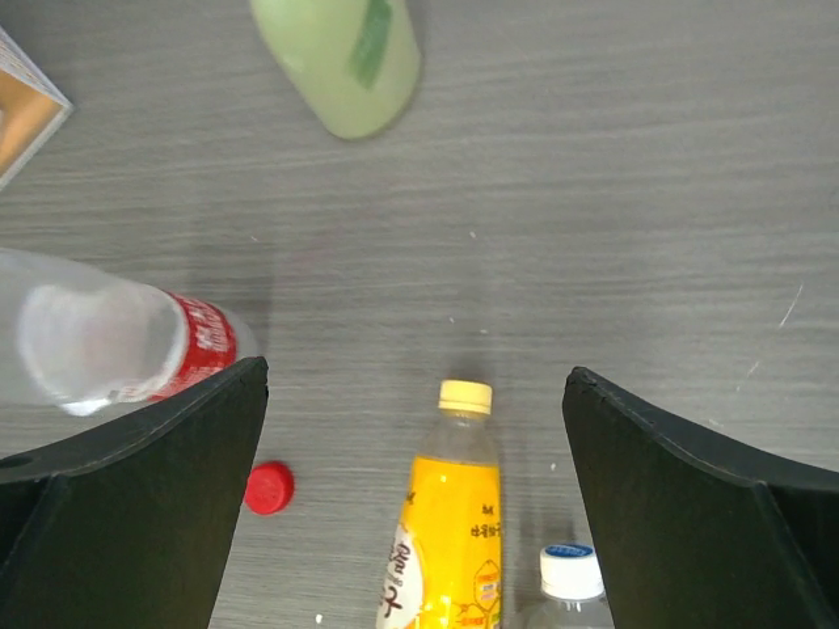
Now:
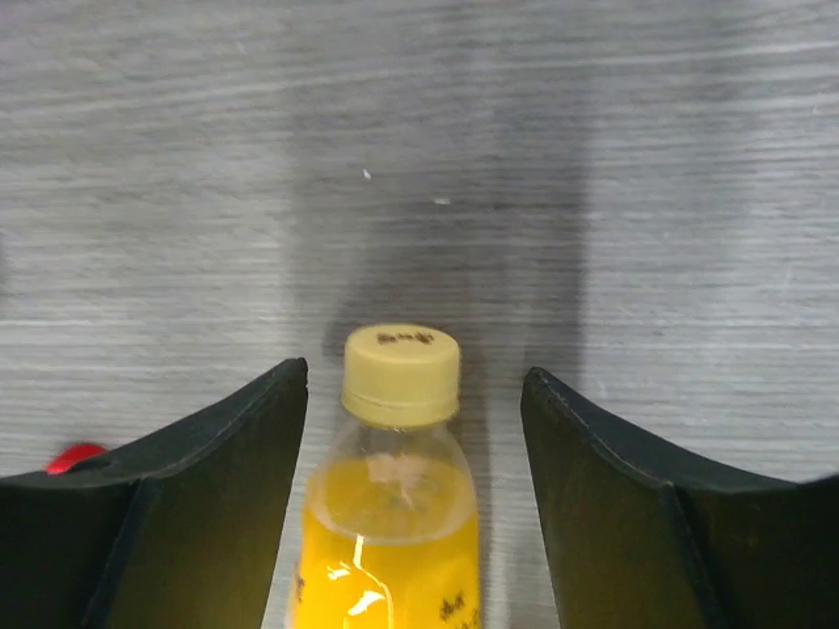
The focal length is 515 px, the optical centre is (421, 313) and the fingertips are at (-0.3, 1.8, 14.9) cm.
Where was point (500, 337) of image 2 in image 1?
[508, 395]
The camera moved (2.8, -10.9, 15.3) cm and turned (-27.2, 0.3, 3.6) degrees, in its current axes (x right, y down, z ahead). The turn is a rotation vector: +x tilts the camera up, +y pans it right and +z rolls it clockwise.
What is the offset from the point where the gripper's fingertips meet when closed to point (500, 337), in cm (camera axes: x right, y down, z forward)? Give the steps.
In image 1: (508, 395)
Lens distortion: small
Without the rotation = (508, 395) rotated by (27.2, -0.3, -3.6) degrees = (506, 138)
Disparity in y = 138 − 337 = -199 px
Pixels from centre = 138 − 313 = -175 px
Depth = (focal length × move down − pixels from centre × move ahead) / disparity = (515 × (-10.9) − (-175) × 15.3) / (-199) = (-5613.5 − (-2677.5)) / (-199) = -2936 / (-199) = 14.8 cm
Right of the camera = (x − centre x) × depth / focal length = (500 − 421) × 14.8 / 515 = 2.3 cm
Down from the camera = (y − centre y) × depth / focal length = (337 − 313) × 14.8 / 515 = 0.7 cm
Offset = (right, down, depth) − fingertips = (2.3, 0.7, 14.8) − (-0.3, 1.8, 14.9) = (2.6, -1.1, -0.1) cm
If I closed now, would that point be between the fingertips? maybe
